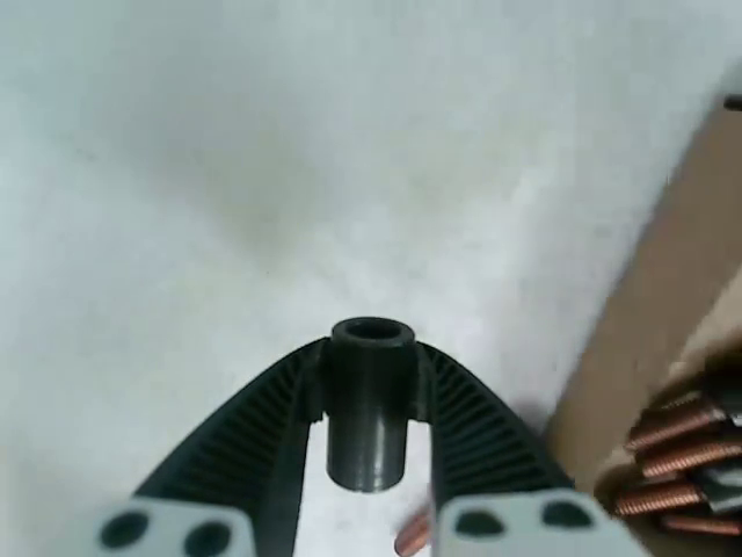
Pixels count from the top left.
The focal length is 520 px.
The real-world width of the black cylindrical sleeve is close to 2 cm.
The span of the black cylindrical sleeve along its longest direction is 4 cm.
